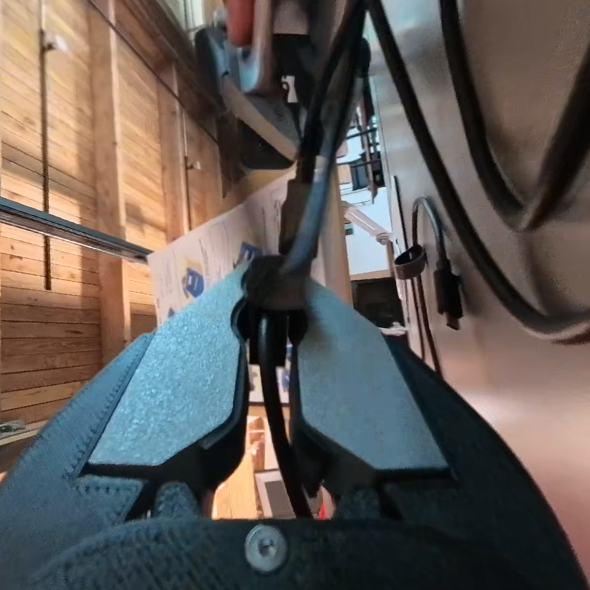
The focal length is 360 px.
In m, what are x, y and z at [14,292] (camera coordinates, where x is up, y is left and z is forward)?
(0.014, 2.164, 2.603)

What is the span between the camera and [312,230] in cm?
10.9

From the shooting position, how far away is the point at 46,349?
2798 millimetres

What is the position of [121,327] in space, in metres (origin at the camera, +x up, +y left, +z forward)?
(-0.319, 1.691, 3.344)

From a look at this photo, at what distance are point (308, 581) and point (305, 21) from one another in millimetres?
210

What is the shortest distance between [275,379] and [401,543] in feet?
0.187

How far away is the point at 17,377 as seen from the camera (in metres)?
2.520

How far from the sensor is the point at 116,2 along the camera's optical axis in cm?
420.3

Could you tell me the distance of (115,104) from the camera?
3671mm

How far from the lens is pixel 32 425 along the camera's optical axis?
8.174 ft

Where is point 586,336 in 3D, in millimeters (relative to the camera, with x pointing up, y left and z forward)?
(-8, -52, 68)

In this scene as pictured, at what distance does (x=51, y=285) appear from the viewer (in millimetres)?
2918

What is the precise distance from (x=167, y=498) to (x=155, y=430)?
1.5 cm

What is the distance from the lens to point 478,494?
62mm

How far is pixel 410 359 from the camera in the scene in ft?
0.293

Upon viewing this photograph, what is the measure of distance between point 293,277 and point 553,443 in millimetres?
76
